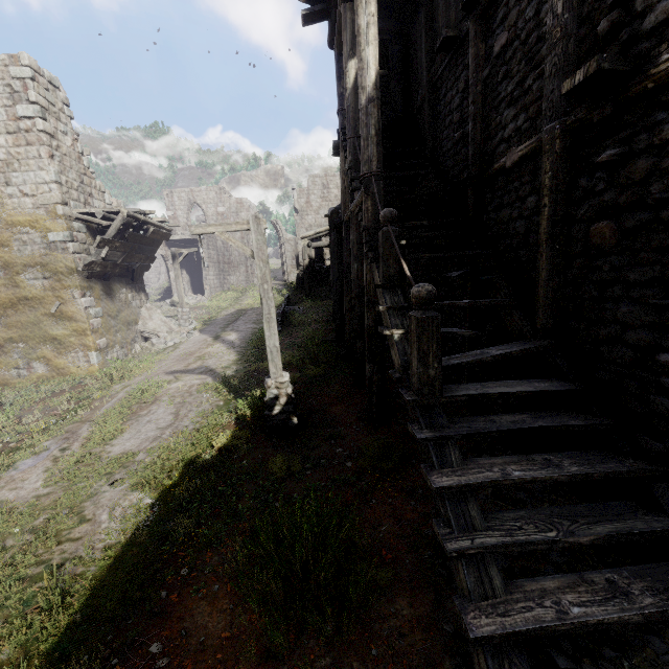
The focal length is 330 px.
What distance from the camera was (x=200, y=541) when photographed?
4.79 m

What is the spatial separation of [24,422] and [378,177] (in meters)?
11.7

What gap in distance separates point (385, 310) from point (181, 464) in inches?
195

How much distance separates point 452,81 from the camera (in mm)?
7457

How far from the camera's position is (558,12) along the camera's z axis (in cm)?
402

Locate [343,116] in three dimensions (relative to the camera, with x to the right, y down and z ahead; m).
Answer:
(0.28, -6.89, 10.57)

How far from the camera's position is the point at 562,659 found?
281 centimetres

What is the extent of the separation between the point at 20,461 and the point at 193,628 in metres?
6.40

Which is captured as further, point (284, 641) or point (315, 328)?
point (315, 328)

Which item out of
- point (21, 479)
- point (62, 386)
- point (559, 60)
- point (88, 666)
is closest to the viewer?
point (88, 666)

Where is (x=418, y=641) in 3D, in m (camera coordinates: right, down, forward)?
(0.82, 2.98, 3.25)

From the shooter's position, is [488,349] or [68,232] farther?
[68,232]

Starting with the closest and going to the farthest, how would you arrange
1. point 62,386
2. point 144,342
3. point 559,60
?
1. point 559,60
2. point 62,386
3. point 144,342

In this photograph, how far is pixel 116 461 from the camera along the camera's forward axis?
6.73 meters

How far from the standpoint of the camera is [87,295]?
13195 mm

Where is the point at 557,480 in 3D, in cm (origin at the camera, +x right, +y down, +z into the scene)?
(222, 145, 333)

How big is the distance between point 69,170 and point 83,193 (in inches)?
36.6

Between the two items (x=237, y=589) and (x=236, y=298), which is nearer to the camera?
(x=237, y=589)

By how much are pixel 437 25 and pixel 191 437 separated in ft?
36.8

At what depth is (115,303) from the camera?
15.2 meters

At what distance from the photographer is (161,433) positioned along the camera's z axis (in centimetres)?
786

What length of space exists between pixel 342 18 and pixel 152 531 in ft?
38.3

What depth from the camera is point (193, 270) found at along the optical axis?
1419 inches
